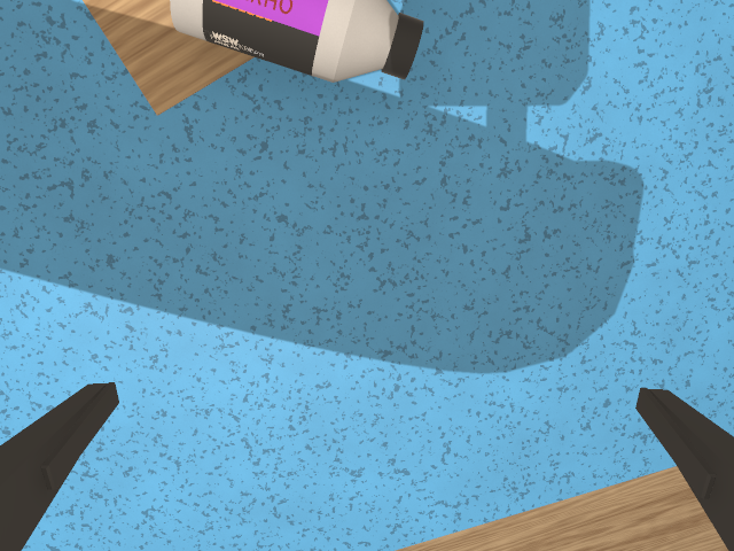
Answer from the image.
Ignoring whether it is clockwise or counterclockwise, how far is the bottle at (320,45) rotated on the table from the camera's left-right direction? ~17°
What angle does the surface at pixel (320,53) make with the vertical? ~47°
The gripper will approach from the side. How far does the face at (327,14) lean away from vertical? ~85°
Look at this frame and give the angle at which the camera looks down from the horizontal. ~75°
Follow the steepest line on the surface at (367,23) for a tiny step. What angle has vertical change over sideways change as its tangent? ~32°
